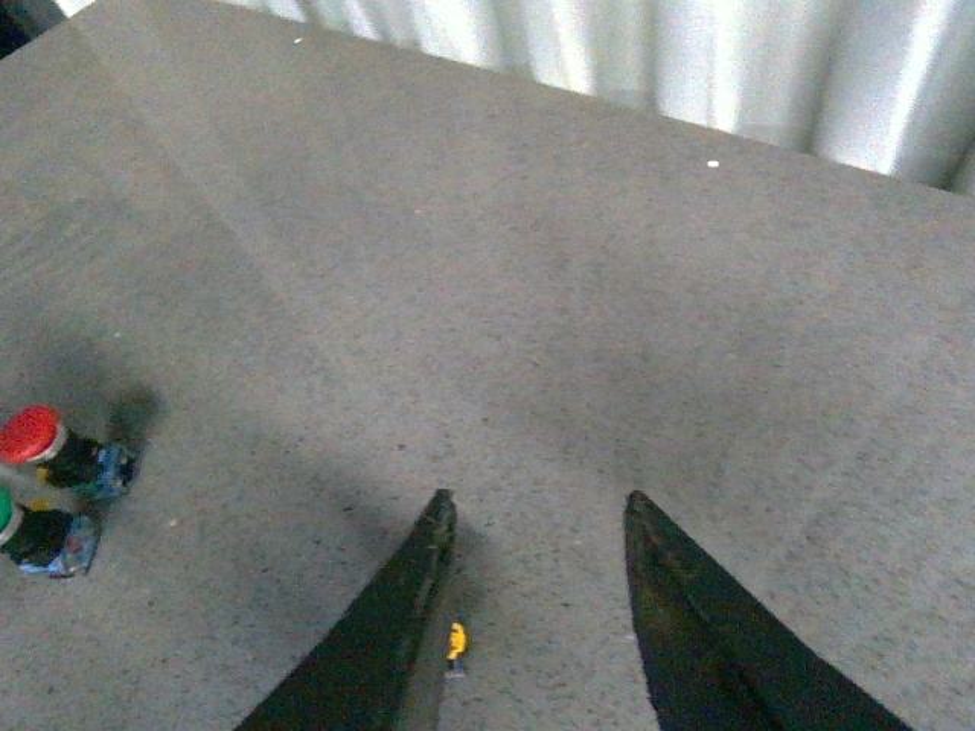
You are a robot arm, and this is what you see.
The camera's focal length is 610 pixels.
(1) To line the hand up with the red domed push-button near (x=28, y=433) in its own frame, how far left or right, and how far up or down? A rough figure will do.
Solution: Left 28 centimeters; down 14 centimeters.
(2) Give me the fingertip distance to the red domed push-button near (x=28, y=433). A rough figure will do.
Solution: 37 centimeters.
